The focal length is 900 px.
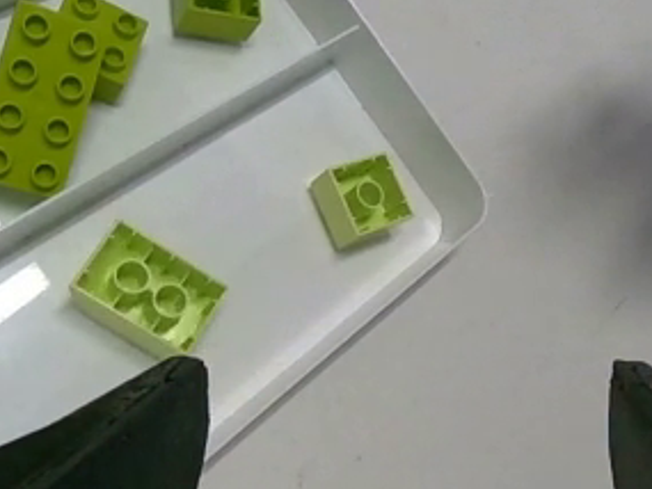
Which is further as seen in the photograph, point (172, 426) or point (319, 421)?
point (319, 421)

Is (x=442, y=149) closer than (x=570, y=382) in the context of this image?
Yes

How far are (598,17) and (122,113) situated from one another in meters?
0.301

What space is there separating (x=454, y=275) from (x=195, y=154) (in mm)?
133

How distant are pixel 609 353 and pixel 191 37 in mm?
257

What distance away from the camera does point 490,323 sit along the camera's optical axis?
1.399 feet

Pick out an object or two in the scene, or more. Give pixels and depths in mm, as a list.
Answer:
- tray [465,202]: 411 mm

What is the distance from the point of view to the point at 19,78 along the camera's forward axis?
32.7 cm

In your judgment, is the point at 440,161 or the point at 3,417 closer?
the point at 3,417

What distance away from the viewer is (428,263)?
41.0 centimetres

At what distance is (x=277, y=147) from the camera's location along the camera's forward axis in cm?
40.1

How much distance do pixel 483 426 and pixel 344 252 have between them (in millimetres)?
103

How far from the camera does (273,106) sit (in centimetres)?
40.7

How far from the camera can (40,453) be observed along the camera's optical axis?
4.05 inches

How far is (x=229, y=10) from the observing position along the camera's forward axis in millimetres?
402

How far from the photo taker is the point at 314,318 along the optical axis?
384mm

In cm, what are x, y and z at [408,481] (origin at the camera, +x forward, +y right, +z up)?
(38.2, 3.6, -10.2)

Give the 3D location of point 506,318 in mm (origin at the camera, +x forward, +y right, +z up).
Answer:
(432, 89, -36)
